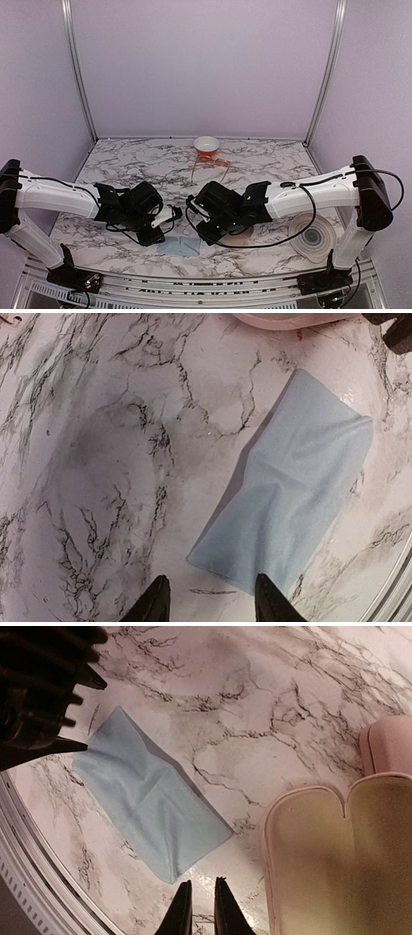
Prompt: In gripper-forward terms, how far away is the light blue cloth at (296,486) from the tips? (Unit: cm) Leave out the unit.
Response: 4.0

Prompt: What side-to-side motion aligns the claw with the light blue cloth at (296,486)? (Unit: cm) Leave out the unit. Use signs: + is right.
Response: 4.8

